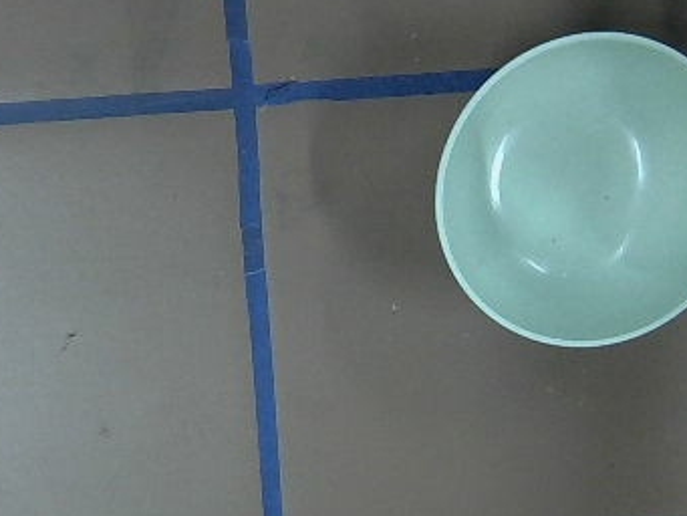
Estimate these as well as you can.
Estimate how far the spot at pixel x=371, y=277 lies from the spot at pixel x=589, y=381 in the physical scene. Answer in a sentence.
The real-world distance between the spot at pixel x=589, y=381 and the spot at pixel x=371, y=277 is approximately 12.5cm.

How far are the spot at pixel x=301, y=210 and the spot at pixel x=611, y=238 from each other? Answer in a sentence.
Measured point to point, the spot at pixel x=301, y=210 and the spot at pixel x=611, y=238 are 15.0cm apart.

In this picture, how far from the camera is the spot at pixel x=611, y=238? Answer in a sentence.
From where the picture was taken, the spot at pixel x=611, y=238 is about 46.0cm away.

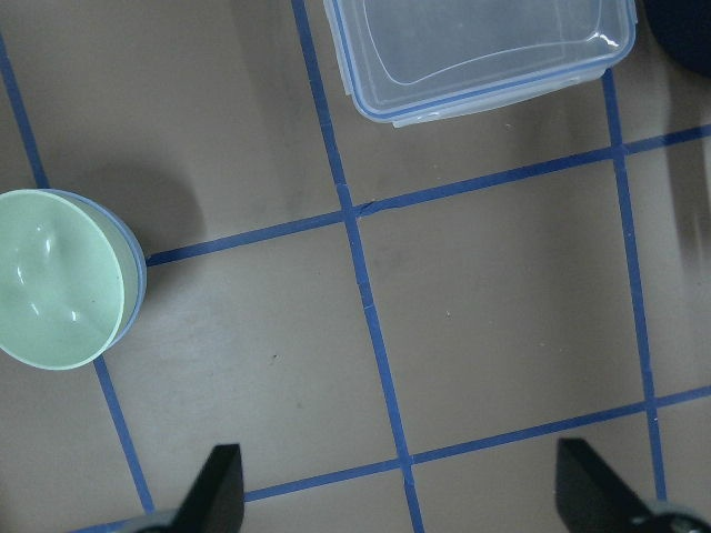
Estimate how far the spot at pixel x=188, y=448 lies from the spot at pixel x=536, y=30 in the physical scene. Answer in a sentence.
The real-world distance between the spot at pixel x=536, y=30 and the spot at pixel x=188, y=448 is approximately 47.3cm.

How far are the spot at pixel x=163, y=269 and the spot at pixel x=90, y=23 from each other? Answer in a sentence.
Measured point to point, the spot at pixel x=163, y=269 and the spot at pixel x=90, y=23 are 20.7cm apart.

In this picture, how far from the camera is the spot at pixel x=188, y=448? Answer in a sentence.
From where the picture was taken, the spot at pixel x=188, y=448 is about 47.6cm away.

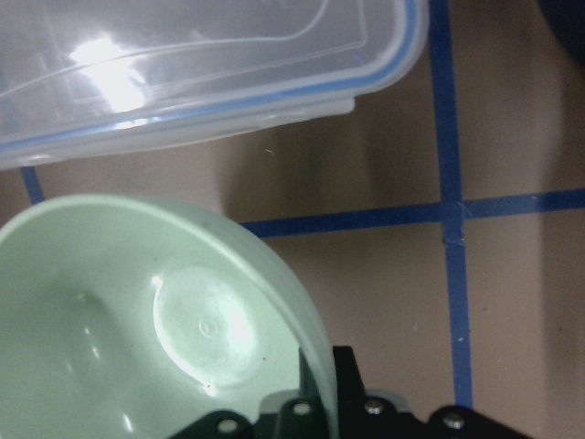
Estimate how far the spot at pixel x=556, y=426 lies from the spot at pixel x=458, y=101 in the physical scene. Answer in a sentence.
The real-world distance between the spot at pixel x=458, y=101 and the spot at pixel x=556, y=426 is approximately 19.2cm.

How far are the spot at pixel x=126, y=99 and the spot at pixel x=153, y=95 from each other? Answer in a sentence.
Measured point to point, the spot at pixel x=126, y=99 and the spot at pixel x=153, y=95 are 1.6cm apart.

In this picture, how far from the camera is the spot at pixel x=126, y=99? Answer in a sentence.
From where the picture was taken, the spot at pixel x=126, y=99 is about 23.2cm away.

